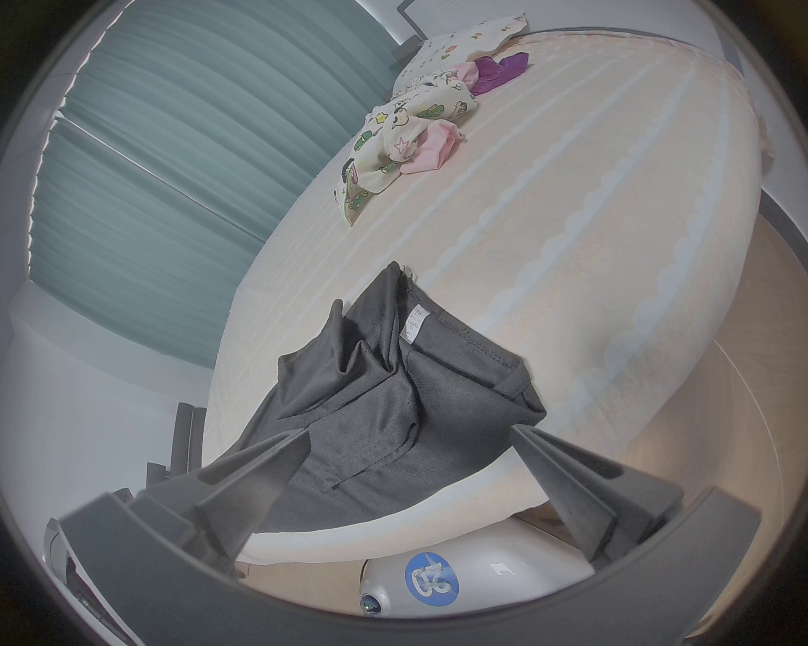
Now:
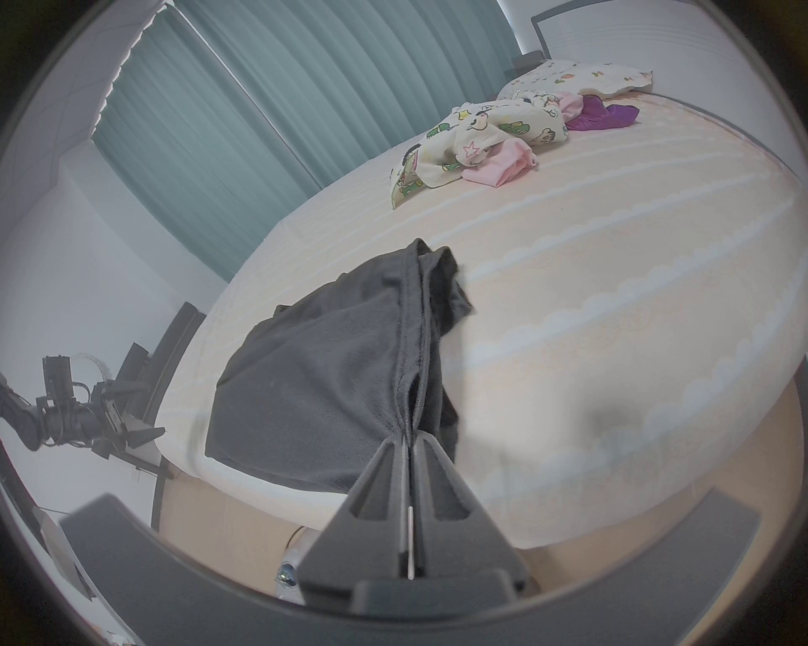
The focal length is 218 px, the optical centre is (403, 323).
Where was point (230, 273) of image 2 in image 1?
[209, 358]
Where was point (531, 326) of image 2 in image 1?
[533, 263]
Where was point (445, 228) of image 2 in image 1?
[413, 219]
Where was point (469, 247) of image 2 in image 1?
[444, 226]
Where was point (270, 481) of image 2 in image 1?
[365, 519]
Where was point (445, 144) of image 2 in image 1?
[376, 149]
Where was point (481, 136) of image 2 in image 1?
[406, 130]
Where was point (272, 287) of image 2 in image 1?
[264, 346]
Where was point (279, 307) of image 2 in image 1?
[282, 358]
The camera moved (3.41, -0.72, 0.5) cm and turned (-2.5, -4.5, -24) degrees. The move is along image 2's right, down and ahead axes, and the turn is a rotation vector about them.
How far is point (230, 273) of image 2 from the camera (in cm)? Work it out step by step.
Match in image 1: (209, 358)
Lens distortion: too large to triangulate
Depth by eye ≈ 196.2 cm
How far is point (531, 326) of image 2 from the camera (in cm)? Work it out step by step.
Match in image 1: (533, 263)
Lens distortion: too large to triangulate
Depth by eye ≈ 12.6 cm
